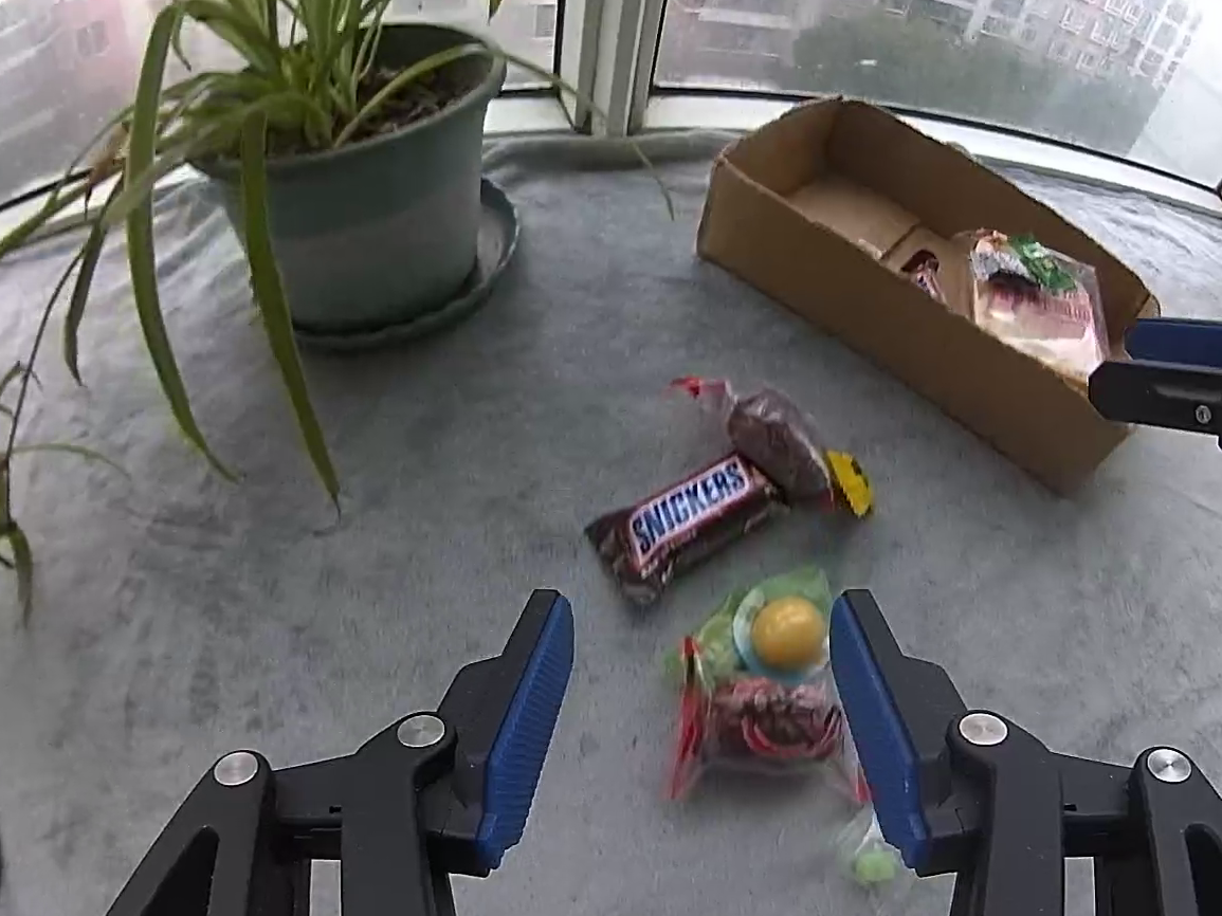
To pick up the red-trimmed dark snack packet at x=652, y=538, how wide is it across?
A: 0.03 m
B: 0.02 m

A

